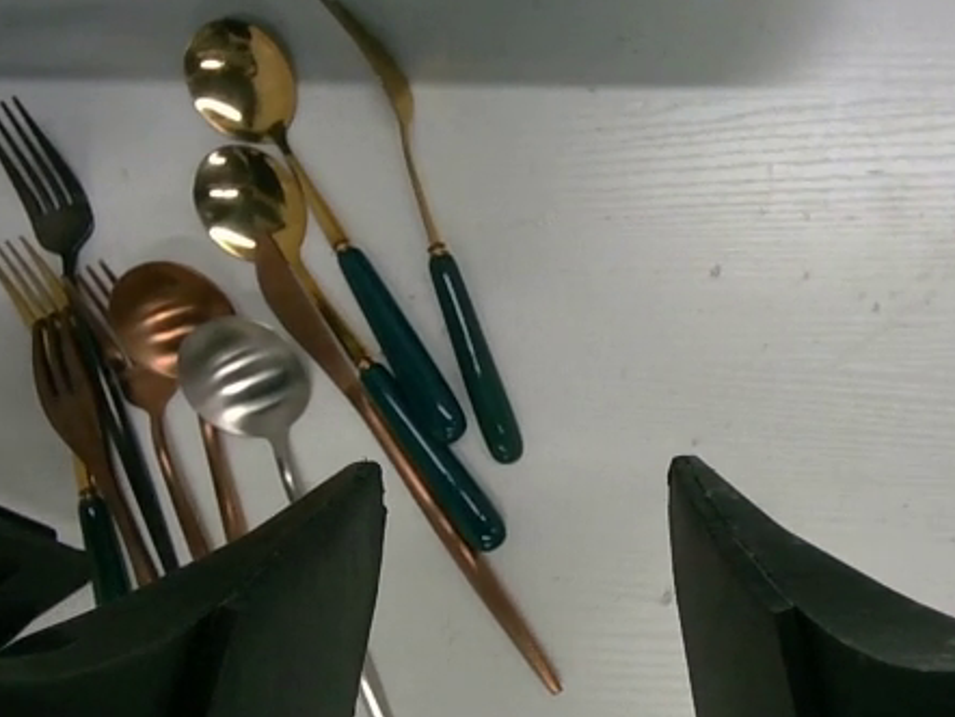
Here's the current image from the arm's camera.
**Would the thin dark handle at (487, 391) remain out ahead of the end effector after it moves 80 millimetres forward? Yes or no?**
yes

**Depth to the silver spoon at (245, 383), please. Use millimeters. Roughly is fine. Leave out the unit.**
326

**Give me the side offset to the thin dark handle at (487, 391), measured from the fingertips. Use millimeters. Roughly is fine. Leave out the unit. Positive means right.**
-20

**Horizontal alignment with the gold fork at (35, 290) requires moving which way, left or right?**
left

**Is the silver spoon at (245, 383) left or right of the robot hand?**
left

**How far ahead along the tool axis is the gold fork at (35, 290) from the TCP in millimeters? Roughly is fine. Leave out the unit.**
169

